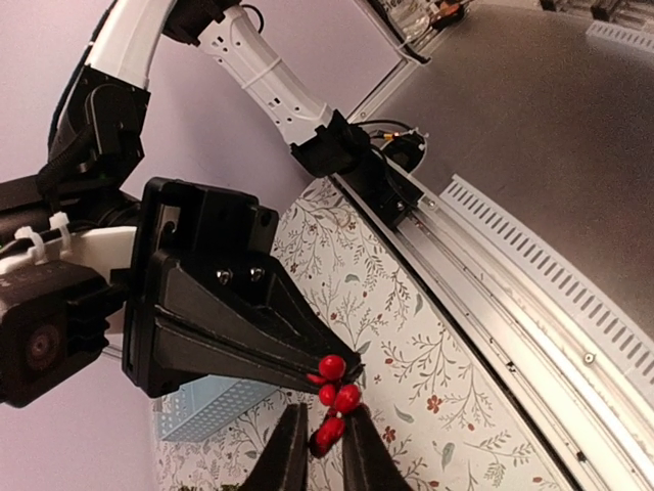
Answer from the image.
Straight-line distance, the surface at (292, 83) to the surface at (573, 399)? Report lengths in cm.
45.3cm
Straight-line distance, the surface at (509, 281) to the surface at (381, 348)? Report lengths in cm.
16.9cm
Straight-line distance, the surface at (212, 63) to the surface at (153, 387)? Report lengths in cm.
56.9cm
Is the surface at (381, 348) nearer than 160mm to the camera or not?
No
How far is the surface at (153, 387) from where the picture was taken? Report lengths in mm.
138mm
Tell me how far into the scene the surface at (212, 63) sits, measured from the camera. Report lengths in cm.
54.3cm
